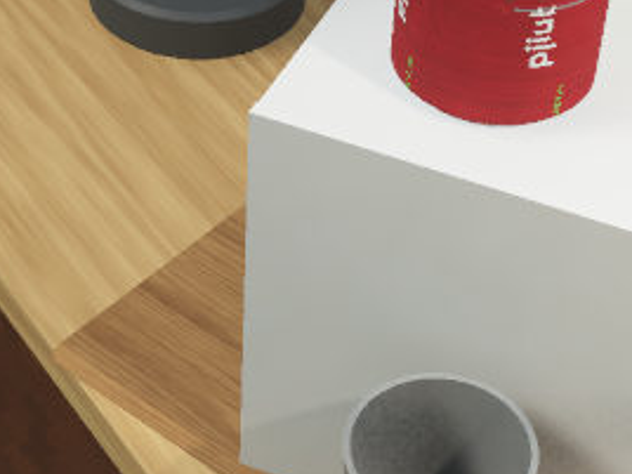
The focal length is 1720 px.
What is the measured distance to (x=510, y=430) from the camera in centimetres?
70.1

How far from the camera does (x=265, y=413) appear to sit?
0.788 meters

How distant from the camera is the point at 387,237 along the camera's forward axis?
2.249 ft

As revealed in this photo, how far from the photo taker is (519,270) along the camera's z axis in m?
0.668

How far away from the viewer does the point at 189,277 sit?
906mm

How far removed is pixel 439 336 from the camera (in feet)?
2.328

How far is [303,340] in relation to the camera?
0.746 meters

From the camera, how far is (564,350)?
2.249ft
